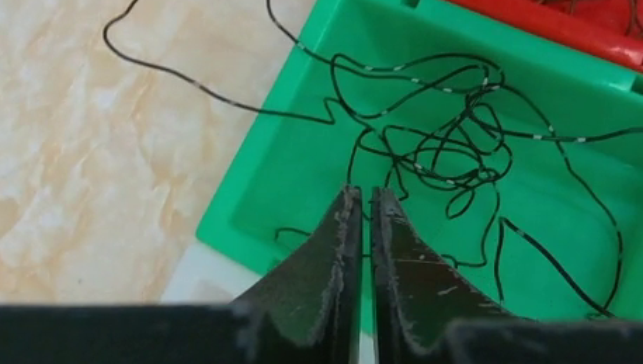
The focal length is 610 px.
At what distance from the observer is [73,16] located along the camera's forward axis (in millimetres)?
356

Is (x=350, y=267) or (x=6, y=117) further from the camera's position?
(x=6, y=117)

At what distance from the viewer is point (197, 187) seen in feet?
1.048

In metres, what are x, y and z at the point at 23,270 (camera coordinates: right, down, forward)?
(-0.157, 0.046, 0.337)

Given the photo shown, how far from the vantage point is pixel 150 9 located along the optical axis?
0.344 m

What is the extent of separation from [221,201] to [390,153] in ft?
0.301

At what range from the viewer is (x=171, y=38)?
0.337m

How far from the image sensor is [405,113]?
0.926 ft

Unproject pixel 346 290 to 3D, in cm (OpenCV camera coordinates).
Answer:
(0.4, 1.6, 9.5)

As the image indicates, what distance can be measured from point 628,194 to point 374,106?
0.119 meters

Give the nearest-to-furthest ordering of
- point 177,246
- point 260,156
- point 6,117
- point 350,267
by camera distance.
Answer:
1. point 350,267
2. point 260,156
3. point 177,246
4. point 6,117

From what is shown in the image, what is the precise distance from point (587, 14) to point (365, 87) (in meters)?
0.118

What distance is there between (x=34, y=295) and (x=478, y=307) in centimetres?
30.4

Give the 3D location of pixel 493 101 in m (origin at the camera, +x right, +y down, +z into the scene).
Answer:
(0.075, -0.035, 0.258)

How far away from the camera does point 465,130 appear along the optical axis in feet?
0.919

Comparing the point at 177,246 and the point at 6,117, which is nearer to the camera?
the point at 177,246

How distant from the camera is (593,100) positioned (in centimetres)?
21.2

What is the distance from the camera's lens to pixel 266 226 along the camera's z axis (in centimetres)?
23.9

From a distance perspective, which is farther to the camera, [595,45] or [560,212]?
[560,212]

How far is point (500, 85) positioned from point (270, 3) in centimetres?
14.7

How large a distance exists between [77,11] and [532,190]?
0.273 meters

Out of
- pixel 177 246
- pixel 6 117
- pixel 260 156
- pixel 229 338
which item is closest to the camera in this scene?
pixel 229 338

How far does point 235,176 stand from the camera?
228 millimetres
